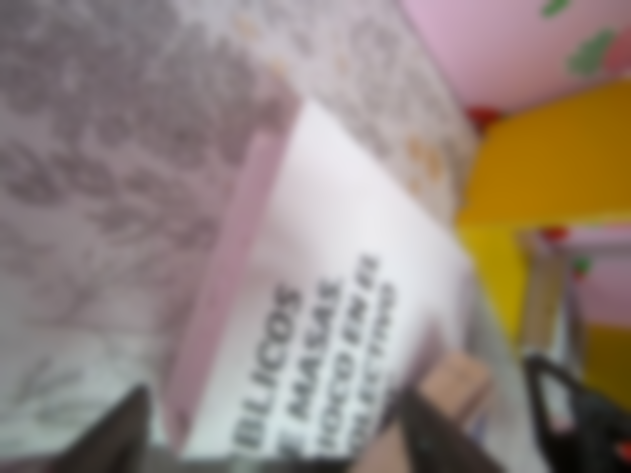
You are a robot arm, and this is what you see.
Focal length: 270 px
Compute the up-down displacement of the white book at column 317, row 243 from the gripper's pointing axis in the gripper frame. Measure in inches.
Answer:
Up 1.1 inches
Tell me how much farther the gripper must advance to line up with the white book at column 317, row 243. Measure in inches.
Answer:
2.4 inches
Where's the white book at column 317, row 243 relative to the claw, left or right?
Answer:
Right
